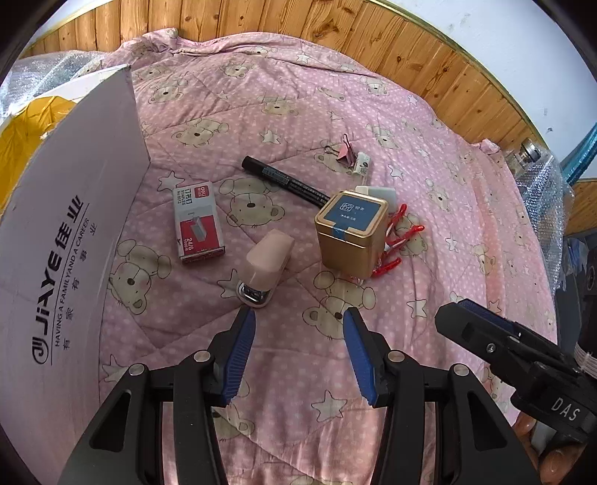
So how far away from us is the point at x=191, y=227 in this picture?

16.9 cm.

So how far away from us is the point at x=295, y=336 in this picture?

17.1 cm.

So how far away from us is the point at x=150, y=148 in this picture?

20.5 cm.

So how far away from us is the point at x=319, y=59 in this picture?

34.3 cm.

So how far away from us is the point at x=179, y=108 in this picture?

24.1 cm.

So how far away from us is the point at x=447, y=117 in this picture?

44.1 cm.

